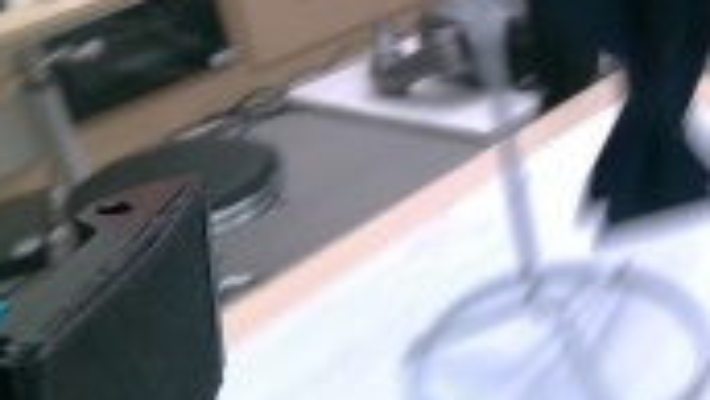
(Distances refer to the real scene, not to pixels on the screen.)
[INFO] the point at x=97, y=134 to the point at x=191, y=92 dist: 33 centimeters.
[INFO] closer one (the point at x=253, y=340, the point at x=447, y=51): The point at x=253, y=340.
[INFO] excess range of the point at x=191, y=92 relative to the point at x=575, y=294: 247 centimeters.
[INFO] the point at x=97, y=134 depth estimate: 274 centimeters.
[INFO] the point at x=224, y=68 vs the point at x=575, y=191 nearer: The point at x=575, y=191.
